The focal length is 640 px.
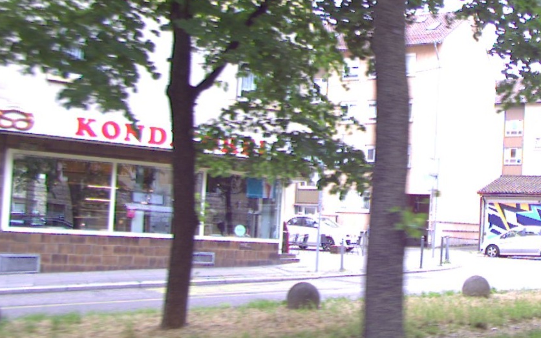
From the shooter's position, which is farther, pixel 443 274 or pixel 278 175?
pixel 443 274

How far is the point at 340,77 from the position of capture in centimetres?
843

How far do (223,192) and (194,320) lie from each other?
49.6 feet

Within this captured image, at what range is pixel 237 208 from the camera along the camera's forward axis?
23088 millimetres

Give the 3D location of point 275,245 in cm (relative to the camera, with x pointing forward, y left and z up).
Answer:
(1871, -20, -215)

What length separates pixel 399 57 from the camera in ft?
12.2

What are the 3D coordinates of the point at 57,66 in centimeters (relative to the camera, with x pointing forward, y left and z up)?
(654, 191, 90)

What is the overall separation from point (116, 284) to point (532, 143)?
53782 millimetres

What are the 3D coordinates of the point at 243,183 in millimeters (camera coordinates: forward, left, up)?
(18700, 685, -424)

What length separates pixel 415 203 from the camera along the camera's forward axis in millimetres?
3516

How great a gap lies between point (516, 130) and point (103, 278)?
54.2 metres

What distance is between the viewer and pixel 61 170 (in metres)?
21.6

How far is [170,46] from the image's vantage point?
7155mm

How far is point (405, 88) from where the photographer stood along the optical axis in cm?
355

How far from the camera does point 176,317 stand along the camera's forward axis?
761 centimetres

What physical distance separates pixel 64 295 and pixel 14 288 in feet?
6.73

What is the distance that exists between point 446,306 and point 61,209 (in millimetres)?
15705

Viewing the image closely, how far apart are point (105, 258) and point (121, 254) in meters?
0.37

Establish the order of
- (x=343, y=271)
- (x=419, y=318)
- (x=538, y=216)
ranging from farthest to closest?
1. (x=538, y=216)
2. (x=343, y=271)
3. (x=419, y=318)

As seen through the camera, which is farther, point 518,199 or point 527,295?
point 518,199

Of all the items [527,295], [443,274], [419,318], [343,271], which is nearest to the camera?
[419,318]

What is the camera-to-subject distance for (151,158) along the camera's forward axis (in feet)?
58.6
